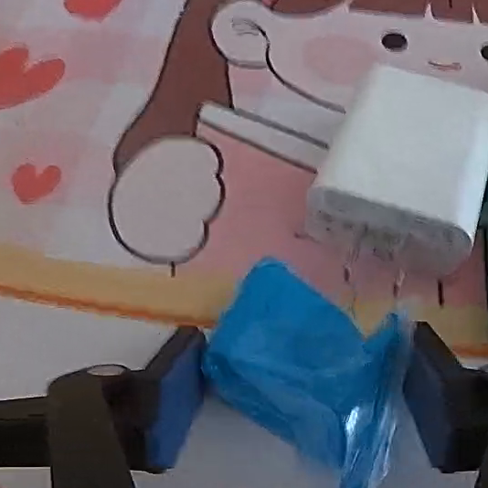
### In camera-relative terms, what left/right, up/down and forward/back movement carries the crumpled blue plastic bag seen at [298, 359] to the position of the white charger seen at [408, 176]?
Right by 3 cm / up by 4 cm / forward by 3 cm

### Is the white charger narrow enough to fit in a gripper that opens to 2 cm?
No

